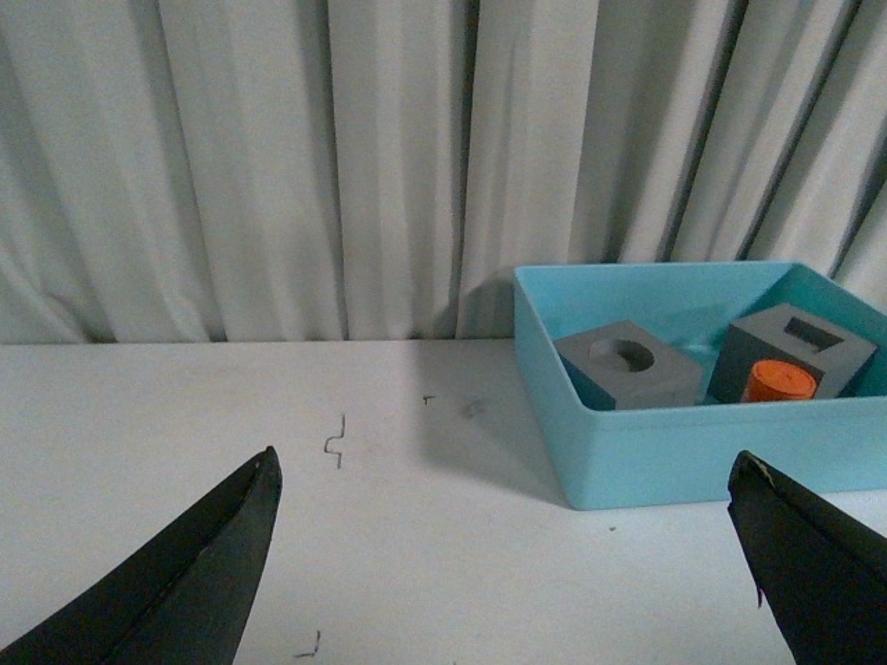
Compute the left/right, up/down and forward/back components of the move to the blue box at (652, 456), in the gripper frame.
14 cm to the right, 19 cm down, 21 cm forward.

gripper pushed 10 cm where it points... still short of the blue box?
Yes.

